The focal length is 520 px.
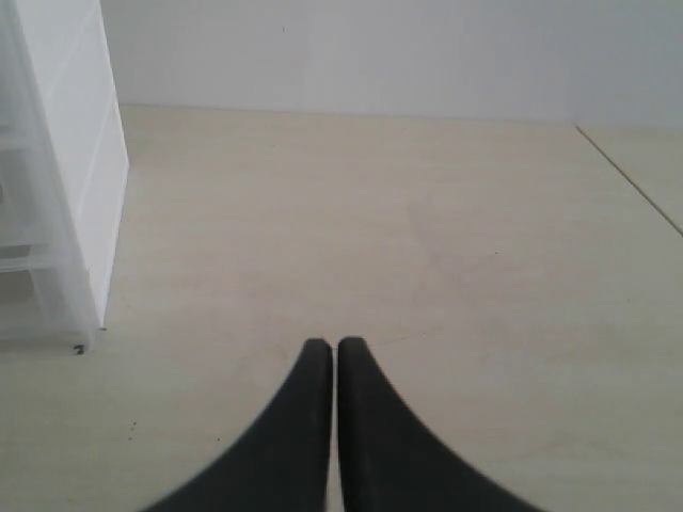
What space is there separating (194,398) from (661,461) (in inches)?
10.63

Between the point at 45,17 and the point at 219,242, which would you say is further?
the point at 219,242

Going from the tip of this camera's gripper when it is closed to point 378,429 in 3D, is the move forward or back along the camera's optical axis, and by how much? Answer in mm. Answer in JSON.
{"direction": "back", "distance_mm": 41}

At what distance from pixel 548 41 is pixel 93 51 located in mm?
509

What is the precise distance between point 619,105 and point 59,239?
0.68 metres

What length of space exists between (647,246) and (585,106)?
28.4 cm

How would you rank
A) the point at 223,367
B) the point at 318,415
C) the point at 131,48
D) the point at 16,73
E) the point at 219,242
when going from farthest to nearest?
the point at 131,48 → the point at 219,242 → the point at 223,367 → the point at 16,73 → the point at 318,415

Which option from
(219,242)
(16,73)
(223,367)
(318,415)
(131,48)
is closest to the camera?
(318,415)

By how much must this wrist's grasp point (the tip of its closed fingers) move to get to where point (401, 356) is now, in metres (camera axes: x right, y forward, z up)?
(0.042, 0.231, -0.051)

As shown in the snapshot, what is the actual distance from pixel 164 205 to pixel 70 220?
0.18 m

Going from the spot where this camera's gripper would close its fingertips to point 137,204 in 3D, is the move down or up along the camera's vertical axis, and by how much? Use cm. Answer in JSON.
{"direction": "up", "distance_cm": 5.8}

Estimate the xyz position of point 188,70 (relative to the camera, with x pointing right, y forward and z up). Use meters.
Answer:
(-0.186, 0.650, 0.199)

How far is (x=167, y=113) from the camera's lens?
647 mm

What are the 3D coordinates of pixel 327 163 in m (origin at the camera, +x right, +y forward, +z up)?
(-0.014, 0.573, 0.075)

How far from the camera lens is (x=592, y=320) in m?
0.40

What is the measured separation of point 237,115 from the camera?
660 millimetres

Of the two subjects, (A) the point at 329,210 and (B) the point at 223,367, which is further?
(A) the point at 329,210

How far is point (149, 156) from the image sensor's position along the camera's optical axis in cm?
55.5

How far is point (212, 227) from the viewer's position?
45.8 cm

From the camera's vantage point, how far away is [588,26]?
634 mm

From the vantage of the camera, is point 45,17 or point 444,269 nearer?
point 45,17

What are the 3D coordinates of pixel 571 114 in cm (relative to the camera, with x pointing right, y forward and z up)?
(30.7, 70.3, 15.7)

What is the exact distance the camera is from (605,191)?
1.846ft

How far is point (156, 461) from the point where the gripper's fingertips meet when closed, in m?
0.20

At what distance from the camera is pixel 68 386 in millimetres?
313

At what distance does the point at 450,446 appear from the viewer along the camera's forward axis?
0.30m

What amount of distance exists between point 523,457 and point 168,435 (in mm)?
197
